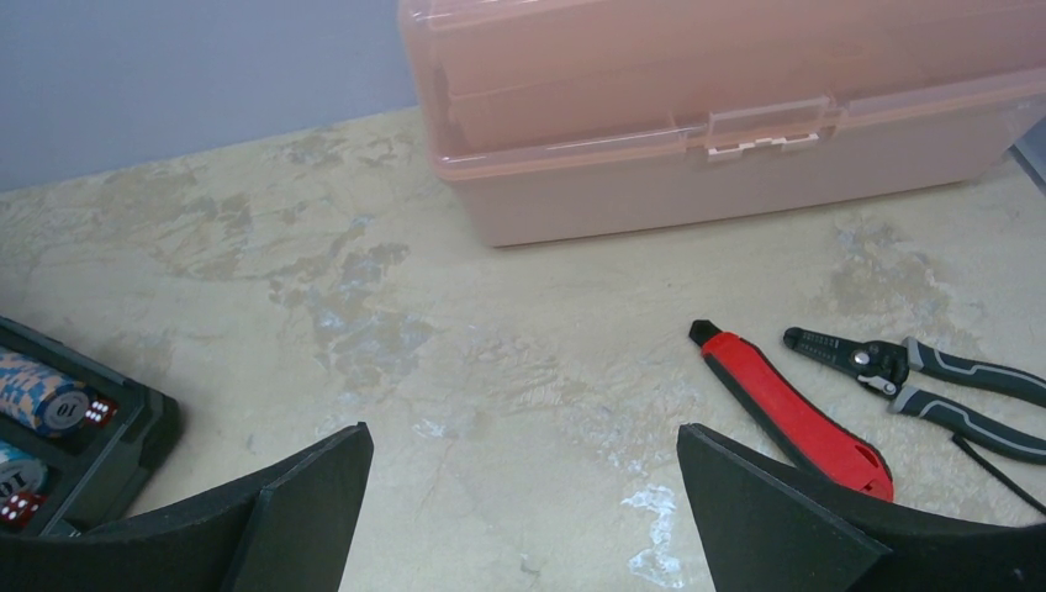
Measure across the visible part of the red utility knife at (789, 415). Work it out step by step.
Real span ≈ 3.2 cm
Edge pixels: (771, 437), (804, 398)
Apparent span = √((804 - 771)² + (437 - 398)²) = 51 px
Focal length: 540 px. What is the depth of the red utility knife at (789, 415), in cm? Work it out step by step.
Distance from the camera = focal length × real span / apparent span = 540 × 3.2 / 51 = 33.9 cm
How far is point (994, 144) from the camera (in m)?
0.373
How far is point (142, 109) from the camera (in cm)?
52.3
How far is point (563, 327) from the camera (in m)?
0.409
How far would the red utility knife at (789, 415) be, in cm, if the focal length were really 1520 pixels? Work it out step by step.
Distance from the camera = focal length × real span / apparent span = 1520 × 3.2 / 51 = 95.4 cm
